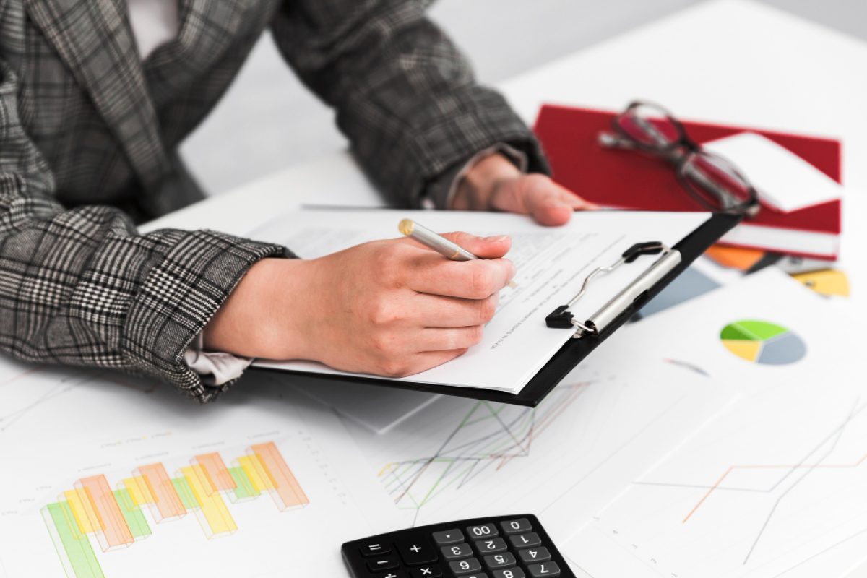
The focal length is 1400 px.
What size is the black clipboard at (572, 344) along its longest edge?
It's about 27.0 cm long.

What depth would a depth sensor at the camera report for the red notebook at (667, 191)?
The camera is 99.2 cm from the red notebook at (667, 191).

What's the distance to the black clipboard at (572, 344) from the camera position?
Estimated at 74.9 cm.

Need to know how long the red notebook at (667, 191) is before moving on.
It's about 22.5 cm long.

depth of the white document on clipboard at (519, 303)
Somewhere near 78.4 cm.

